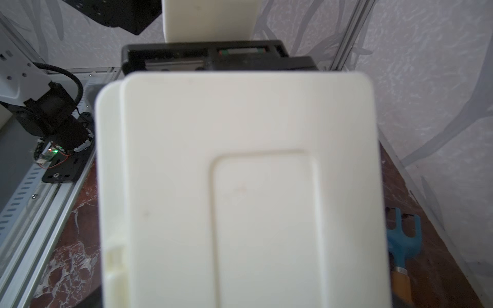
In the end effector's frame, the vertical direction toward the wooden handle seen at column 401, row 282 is down.
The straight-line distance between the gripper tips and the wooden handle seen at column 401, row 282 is 33 centimetres.
